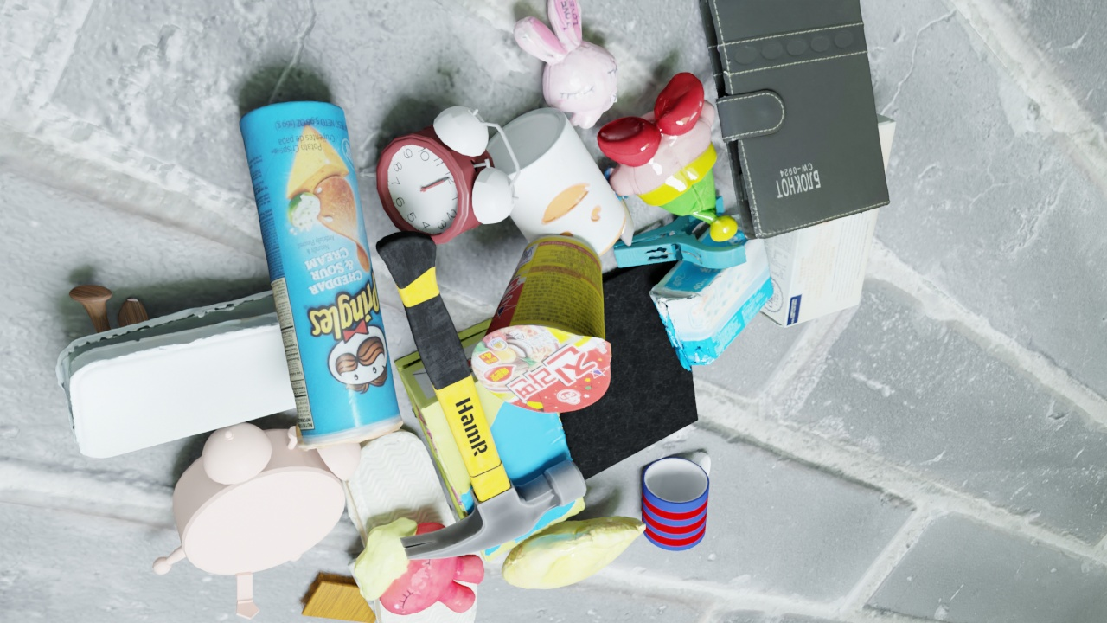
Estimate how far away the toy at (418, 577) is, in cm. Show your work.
Endpoints: (352, 570), (484, 569)
True size ≈ 12.2 cm
Apparent size = √((484 - 352)² + (570 - 569)²) = 132 px
Focal length ≈ 790 px
Depth = focal length × true size / apparent size = 790 × 12.2 / 132 = 73.0 cm
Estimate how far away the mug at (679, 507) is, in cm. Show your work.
Endpoints: (675, 455), (675, 551)
True size ≈ 11.1 cm
Apparent size = 551 - 455 = 96 px
Depth = focal length × true size / apparent size = 790 × 11.1 / 96 = 91.3 cm
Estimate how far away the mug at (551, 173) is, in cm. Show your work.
Endpoints: (513, 119), (603, 255)
True size ≈ 13.2 cm
Apparent size = √((603 - 513)² + (255 - 119)²) = 163 px
Depth = focal length × true size / apparent size = 790 × 13.2 / 163 = 64.0 cm
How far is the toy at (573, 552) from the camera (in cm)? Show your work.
Endpoints: (508, 583), (637, 519)
True size ≈ 15.4 cm
Apparent size = √((637 - 508)² + (583 - 519)²) = 144 px
Depth = focal length × true size / apparent size = 790 × 15.4 / 144 = 84.5 cm
